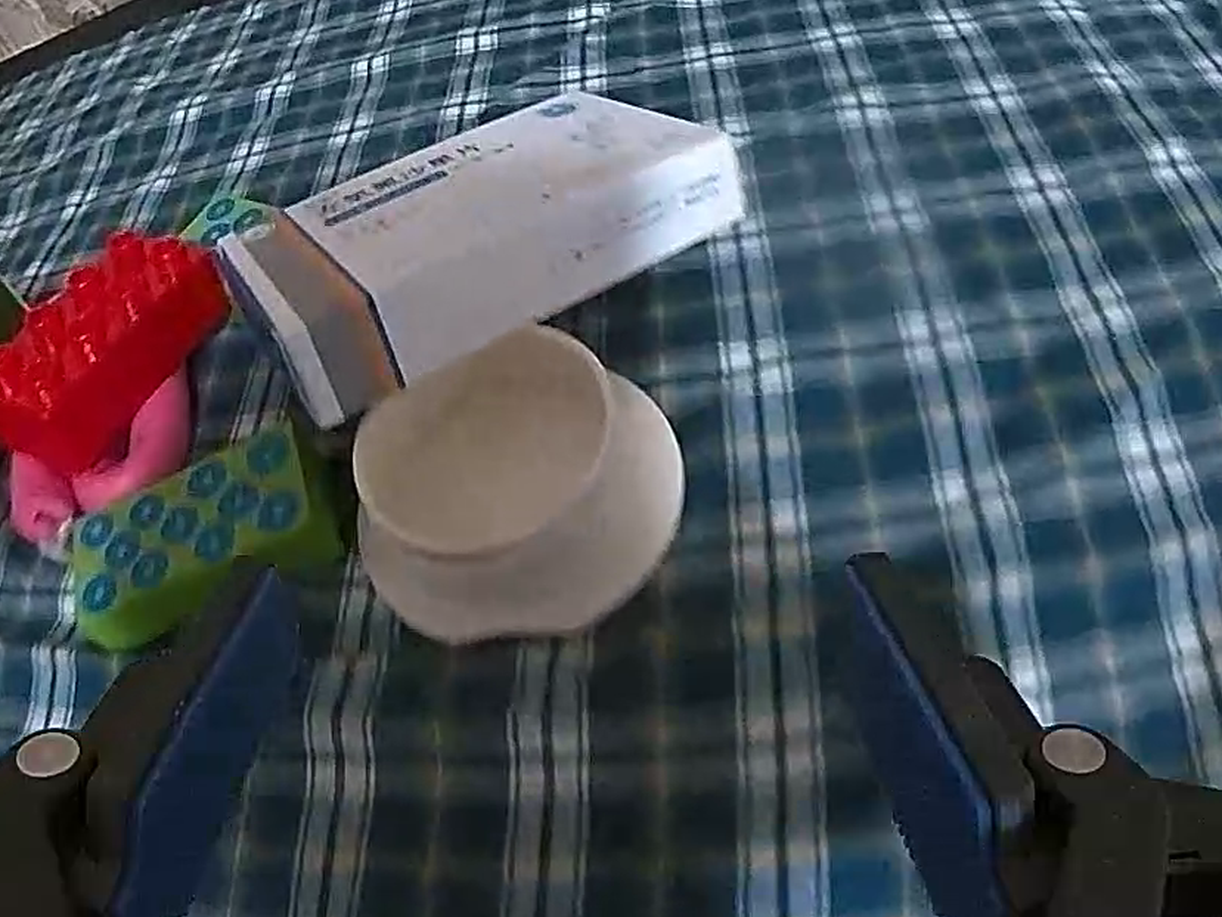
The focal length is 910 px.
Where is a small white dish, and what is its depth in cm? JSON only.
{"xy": [524, 477], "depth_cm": 15.3}
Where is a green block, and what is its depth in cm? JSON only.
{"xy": [146, 557], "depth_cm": 16.9}
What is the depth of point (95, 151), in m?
0.317
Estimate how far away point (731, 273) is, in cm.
20.0
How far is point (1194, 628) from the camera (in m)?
0.121
